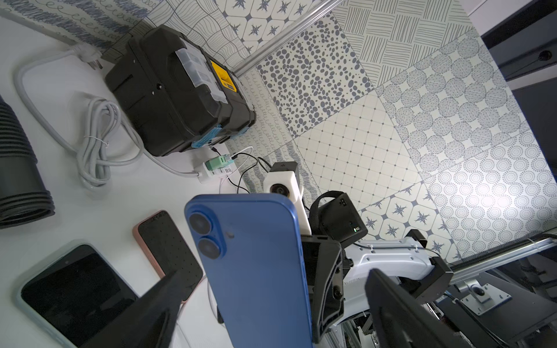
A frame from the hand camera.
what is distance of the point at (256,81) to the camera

79.4 cm

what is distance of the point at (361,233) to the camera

29.8 cm

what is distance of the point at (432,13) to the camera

64.1 cm

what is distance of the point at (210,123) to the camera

39.6 cm

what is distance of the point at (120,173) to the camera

33.3 cm

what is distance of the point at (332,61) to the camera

72.5 cm

